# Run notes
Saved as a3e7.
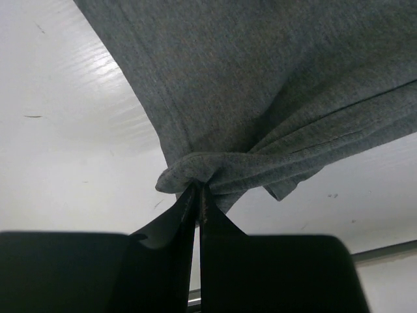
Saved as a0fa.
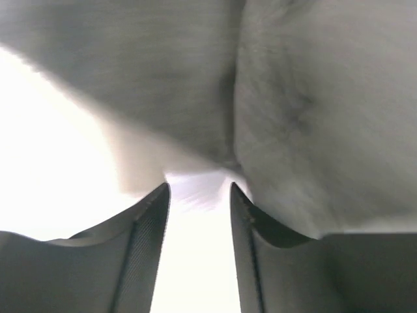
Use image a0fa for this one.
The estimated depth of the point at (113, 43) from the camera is 4.3 in.
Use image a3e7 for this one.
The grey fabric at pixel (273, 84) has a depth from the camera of 7.0 in.
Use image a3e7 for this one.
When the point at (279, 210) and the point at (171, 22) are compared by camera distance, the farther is the point at (279, 210).
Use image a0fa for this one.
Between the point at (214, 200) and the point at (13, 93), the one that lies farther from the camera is the point at (214, 200).
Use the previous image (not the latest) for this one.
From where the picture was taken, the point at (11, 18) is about 6.8 in away.
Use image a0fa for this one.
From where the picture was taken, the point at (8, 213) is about 4.9 in away.
